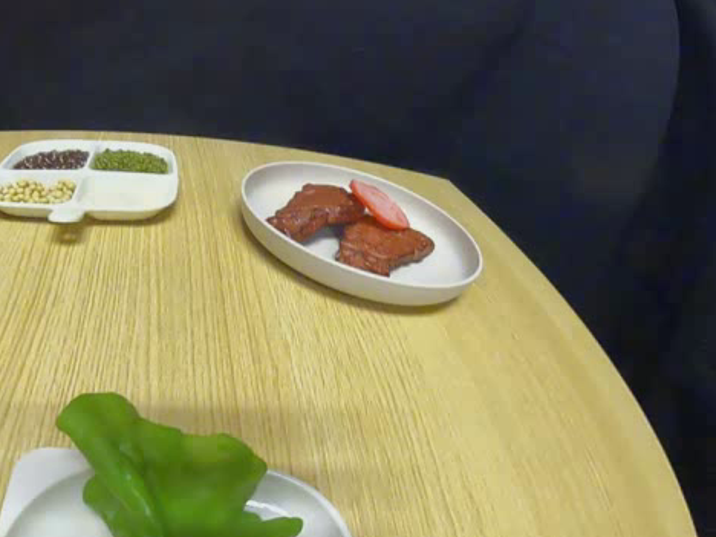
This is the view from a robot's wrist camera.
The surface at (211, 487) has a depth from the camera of 0.153m.
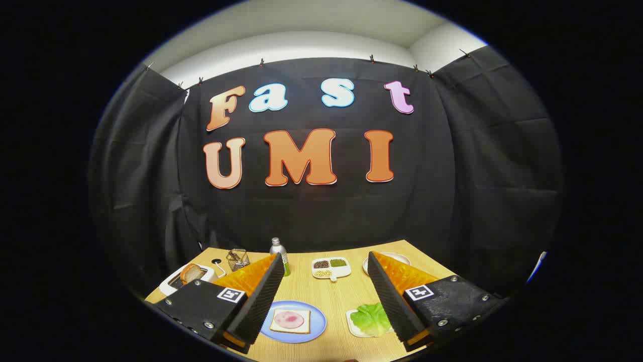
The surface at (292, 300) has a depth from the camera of 0.380m.
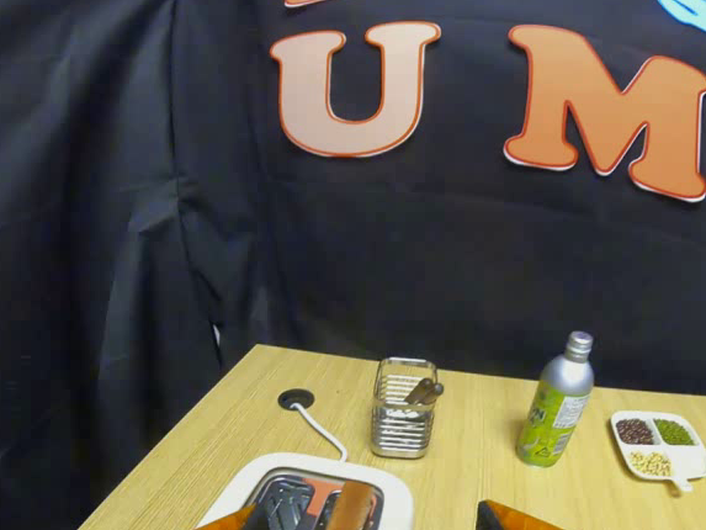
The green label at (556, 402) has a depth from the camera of 0.382m.
